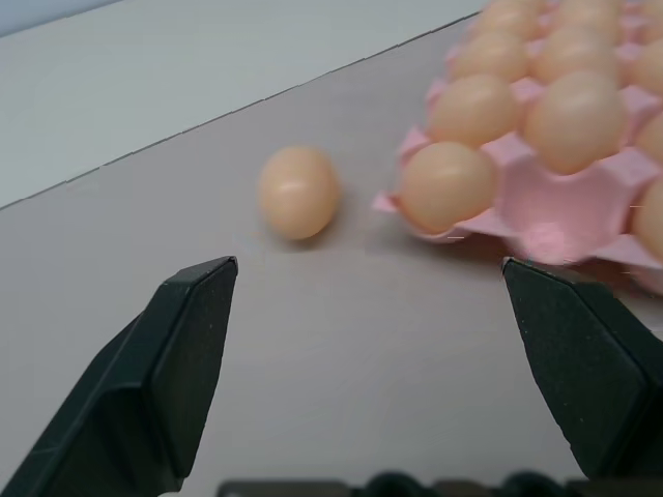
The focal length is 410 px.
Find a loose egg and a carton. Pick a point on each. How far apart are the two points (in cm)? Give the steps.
Loose egg: at (298, 192), depth ≈ 17.3 cm
Carton: at (550, 218), depth ≈ 16.2 cm
Difference across the image ≈ 10.2 cm
Depth difference = 17.3 - 16.2 = 1.1 cm
Distance = sqrt(difference across the image^2 + depth difference^2) = sqrt(10.2^2 + 1.1^2) = 10.3 cm
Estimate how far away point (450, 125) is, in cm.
17.8
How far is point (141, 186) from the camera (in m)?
0.235
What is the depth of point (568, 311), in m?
0.076
